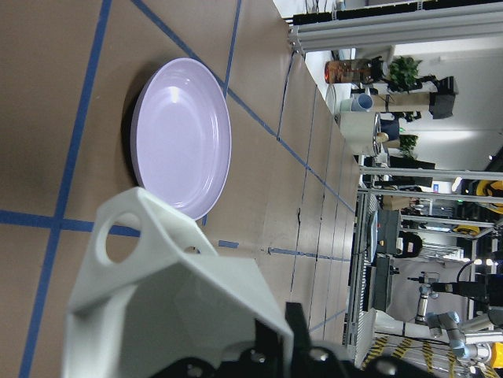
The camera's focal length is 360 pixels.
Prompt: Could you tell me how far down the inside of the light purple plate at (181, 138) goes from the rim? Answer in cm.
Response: 2.3

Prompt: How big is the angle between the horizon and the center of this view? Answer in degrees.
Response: 25

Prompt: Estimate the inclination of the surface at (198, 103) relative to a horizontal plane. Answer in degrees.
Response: 13

